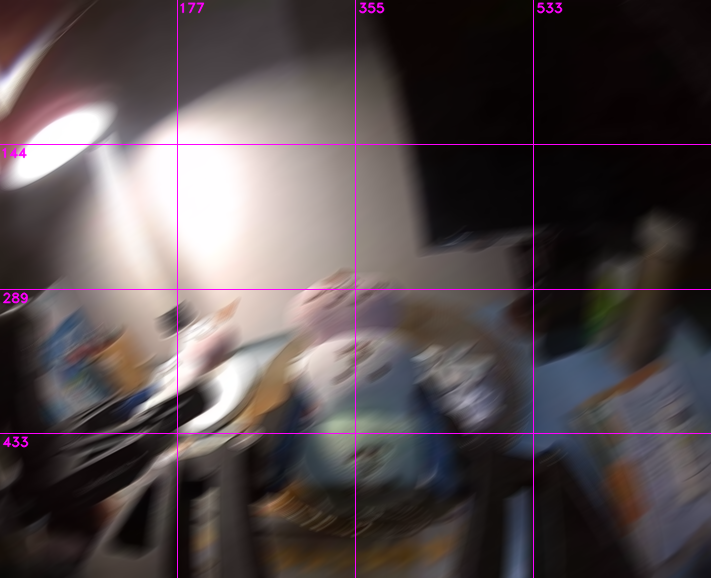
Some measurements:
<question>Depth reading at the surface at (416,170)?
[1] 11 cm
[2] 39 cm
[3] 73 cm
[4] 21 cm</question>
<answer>4</answer>
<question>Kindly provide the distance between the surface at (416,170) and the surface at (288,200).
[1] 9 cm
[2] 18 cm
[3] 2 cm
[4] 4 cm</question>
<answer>2</answer>
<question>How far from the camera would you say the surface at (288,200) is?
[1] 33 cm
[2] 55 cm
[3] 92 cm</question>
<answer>1</answer>
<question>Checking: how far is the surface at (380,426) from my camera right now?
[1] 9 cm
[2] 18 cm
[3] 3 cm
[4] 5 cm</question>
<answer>1</answer>
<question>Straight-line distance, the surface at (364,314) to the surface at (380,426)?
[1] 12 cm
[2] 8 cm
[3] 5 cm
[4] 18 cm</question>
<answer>3</answer>
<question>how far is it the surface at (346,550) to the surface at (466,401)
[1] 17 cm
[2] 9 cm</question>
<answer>1</answer>
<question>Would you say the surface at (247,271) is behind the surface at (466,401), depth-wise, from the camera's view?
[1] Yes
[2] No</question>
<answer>1</answer>
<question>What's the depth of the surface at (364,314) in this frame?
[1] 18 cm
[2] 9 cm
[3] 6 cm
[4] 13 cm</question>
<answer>4</answer>
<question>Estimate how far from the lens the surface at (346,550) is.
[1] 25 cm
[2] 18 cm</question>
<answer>2</answer>
